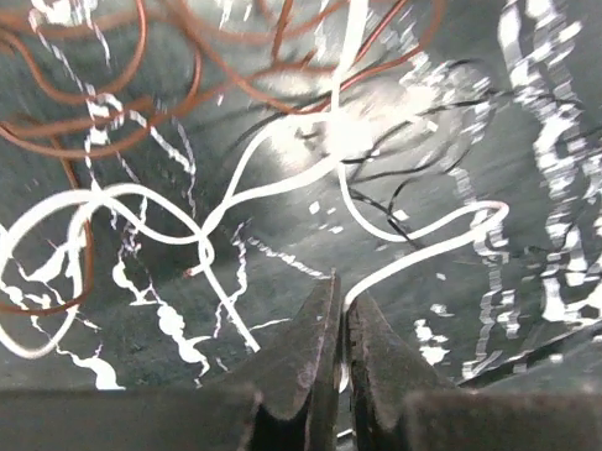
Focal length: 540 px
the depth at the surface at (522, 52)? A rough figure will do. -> About 20 centimetres.
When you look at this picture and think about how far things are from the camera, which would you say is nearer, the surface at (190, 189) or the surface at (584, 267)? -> The surface at (190, 189).
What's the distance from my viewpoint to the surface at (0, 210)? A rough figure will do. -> About 18 centimetres.
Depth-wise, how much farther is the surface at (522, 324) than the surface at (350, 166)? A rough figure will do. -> About 5 centimetres.
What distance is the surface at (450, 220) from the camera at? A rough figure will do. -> About 22 centimetres.
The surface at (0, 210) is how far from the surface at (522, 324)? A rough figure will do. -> About 22 centimetres.
